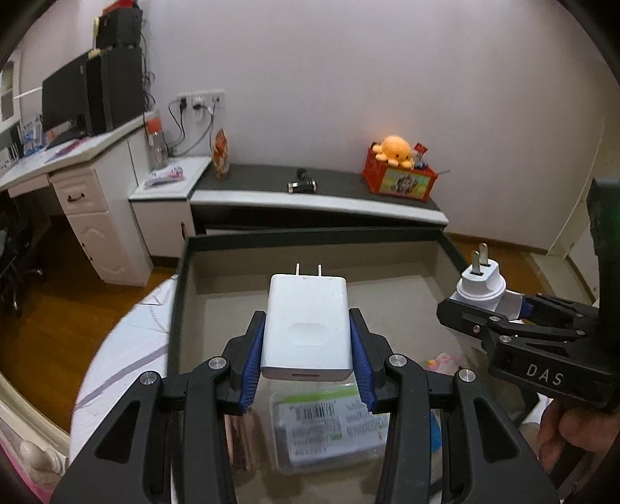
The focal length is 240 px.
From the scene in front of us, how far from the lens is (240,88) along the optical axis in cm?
87.3

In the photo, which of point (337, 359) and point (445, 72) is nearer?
point (337, 359)

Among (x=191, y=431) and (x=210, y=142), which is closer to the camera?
(x=191, y=431)

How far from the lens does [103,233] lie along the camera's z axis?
0.74 m

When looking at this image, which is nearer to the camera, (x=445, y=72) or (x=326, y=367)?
(x=326, y=367)

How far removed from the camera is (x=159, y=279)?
1055mm

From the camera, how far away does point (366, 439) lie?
11.4 cm

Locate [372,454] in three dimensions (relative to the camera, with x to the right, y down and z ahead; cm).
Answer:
(4.3, 12.6, 10.7)

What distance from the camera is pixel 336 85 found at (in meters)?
0.89

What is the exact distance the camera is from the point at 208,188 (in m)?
0.94

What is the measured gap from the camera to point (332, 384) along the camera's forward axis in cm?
14.9

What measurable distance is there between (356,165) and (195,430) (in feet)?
4.26

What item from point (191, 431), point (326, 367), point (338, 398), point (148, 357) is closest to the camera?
point (191, 431)

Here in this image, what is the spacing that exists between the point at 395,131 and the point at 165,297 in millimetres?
1250

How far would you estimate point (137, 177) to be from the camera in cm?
85.0

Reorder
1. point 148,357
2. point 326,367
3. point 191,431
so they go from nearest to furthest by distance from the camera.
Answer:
1. point 191,431
2. point 326,367
3. point 148,357

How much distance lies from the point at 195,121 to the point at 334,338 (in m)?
1.22

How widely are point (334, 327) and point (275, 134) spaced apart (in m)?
1.15

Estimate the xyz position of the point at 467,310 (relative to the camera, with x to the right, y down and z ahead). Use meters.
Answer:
(0.103, 0.035, 0.122)

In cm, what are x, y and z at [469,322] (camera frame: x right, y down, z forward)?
(10.0, 4.1, 11.5)

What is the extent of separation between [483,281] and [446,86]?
4.307ft

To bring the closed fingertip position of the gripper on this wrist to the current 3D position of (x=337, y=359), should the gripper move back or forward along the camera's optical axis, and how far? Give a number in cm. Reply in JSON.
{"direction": "back", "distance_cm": 3.9}

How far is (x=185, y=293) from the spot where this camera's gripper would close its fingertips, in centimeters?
10.5

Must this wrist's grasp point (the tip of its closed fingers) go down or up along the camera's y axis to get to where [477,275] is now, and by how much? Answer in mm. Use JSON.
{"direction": "up", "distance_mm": 22}

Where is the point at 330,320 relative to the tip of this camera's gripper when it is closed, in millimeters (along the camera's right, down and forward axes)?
(12, -6, -28)

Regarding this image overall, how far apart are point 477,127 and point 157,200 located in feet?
5.64

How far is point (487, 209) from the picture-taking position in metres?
1.40
